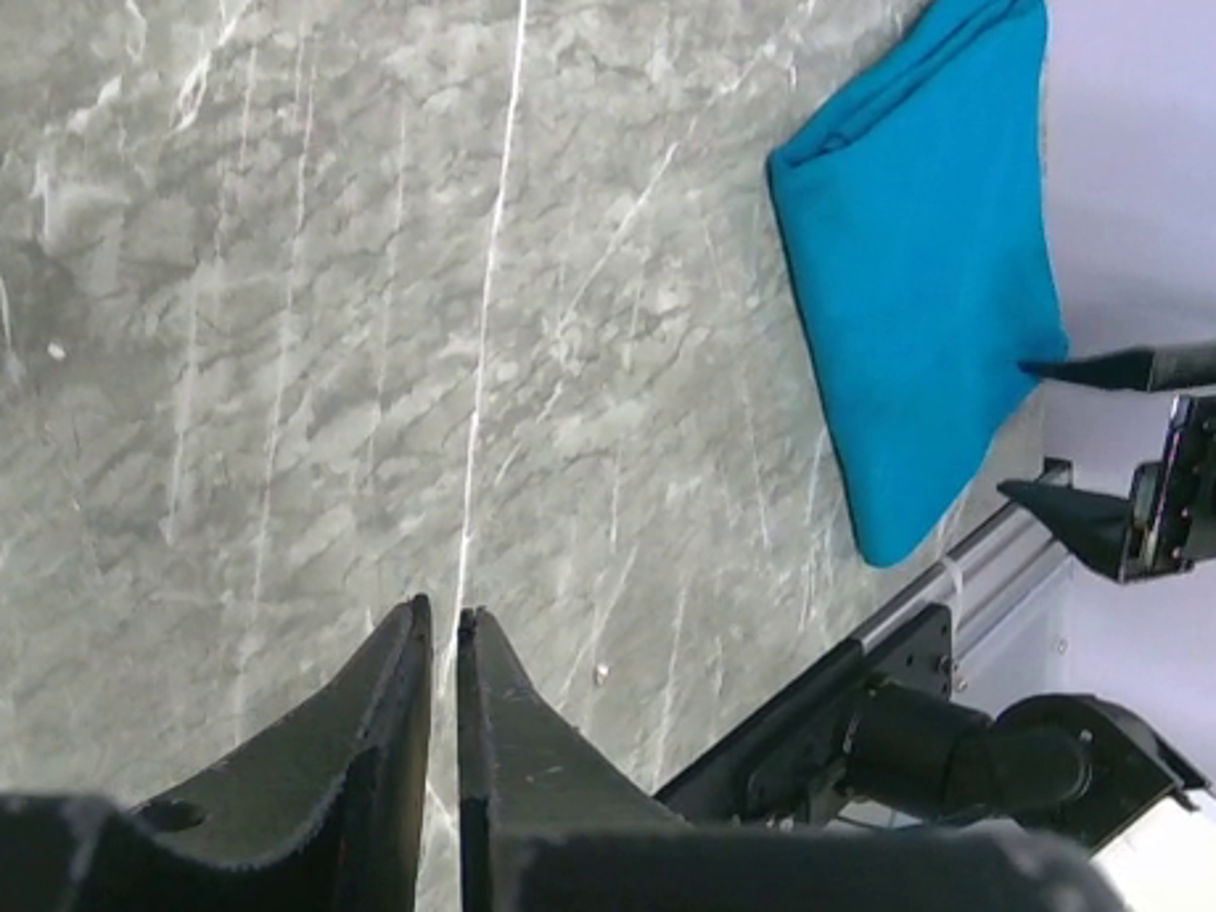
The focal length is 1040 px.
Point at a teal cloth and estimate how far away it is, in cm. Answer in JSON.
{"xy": [908, 189], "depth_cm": 46.7}
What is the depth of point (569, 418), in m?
0.38
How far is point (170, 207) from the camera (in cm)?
27.1
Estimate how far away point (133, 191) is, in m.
0.26
